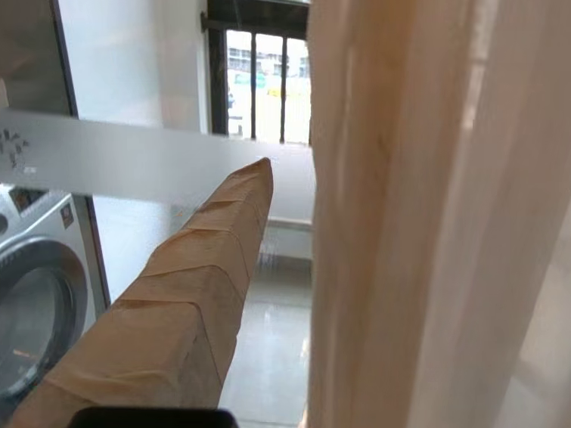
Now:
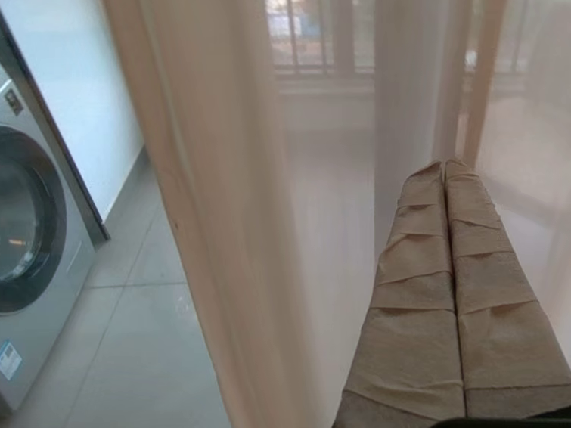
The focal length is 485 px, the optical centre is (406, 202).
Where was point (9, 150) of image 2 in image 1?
[50, 262]
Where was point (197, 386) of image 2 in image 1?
out of view
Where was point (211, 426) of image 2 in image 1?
out of view
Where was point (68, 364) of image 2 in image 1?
out of view
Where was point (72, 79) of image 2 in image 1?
[126, 193]
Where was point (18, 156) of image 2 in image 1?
[55, 268]
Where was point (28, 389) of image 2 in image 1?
out of view
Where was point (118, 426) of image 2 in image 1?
out of view
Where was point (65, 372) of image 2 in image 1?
out of view
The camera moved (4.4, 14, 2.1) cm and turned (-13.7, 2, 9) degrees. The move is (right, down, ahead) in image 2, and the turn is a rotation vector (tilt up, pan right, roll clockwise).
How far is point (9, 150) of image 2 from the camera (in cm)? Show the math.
In image 1: (50, 262)
Lens distortion: too large to triangulate
Depth ≈ 119.3 cm
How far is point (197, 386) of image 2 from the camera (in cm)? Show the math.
In image 1: out of view, so can't triangulate
Depth ≈ 134.7 cm
